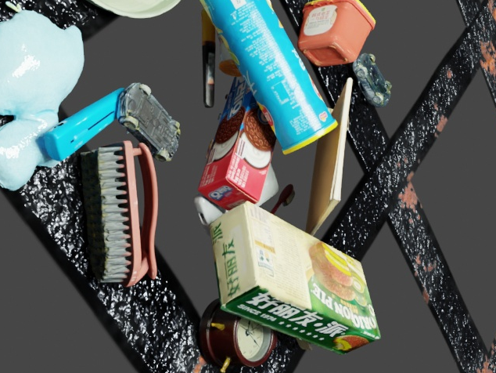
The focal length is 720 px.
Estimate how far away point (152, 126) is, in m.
0.76
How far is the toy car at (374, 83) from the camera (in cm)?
111.7
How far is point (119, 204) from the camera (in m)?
0.70
